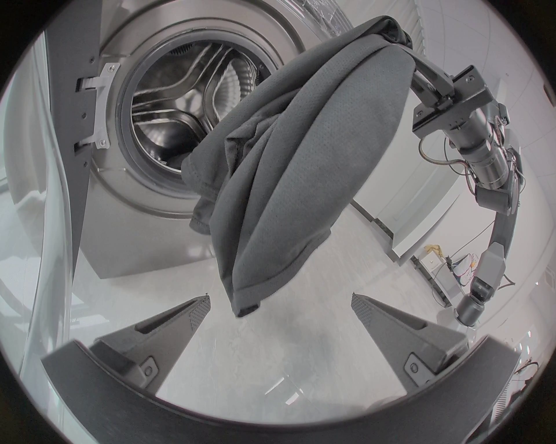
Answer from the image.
When the surface at x=160, y=211 and the surface at x=356, y=204 are compared by camera distance, the farther is the surface at x=356, y=204.
The surface at x=171, y=144 has a depth from the camera of 42.7 cm.
The surface at x=336, y=241 has a depth from the camera of 113.2 cm.
